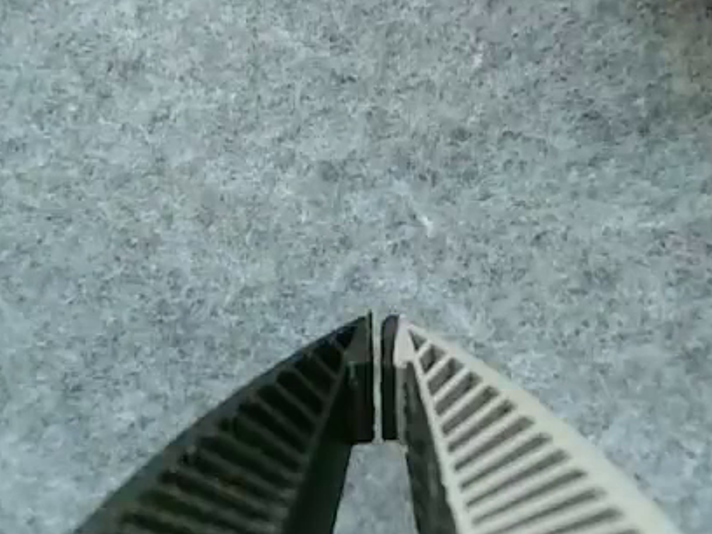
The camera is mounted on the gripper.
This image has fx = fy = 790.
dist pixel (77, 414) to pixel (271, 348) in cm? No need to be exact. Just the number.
4
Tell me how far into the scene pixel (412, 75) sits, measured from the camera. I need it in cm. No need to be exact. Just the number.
14
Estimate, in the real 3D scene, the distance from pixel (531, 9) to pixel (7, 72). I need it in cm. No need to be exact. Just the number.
10
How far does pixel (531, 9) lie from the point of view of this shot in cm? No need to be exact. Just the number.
14
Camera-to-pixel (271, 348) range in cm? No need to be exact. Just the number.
15
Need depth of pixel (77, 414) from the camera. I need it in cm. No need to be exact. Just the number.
15
